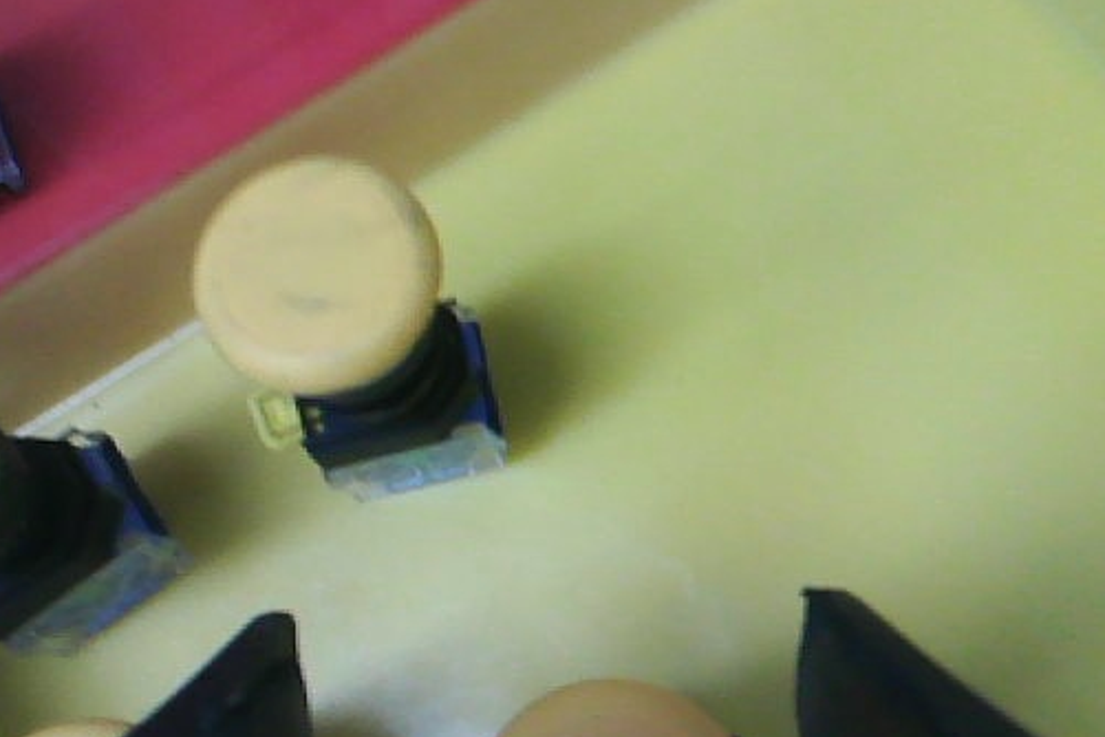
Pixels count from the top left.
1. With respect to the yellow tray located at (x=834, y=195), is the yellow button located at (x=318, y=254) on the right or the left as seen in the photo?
Left
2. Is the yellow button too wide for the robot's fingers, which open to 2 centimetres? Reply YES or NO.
YES
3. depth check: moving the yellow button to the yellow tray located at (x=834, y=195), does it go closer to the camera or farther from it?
Farther
